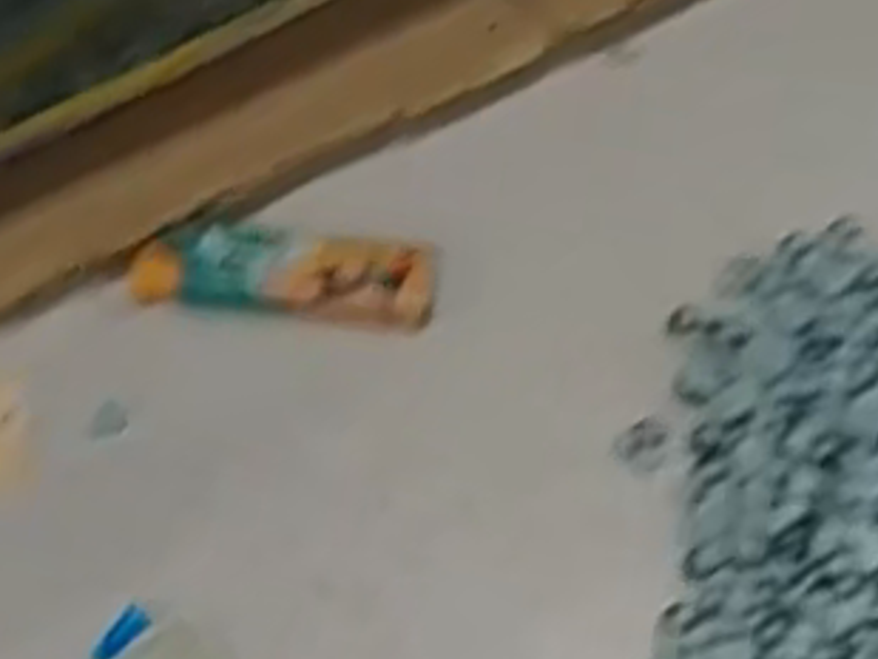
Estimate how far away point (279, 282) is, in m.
0.443
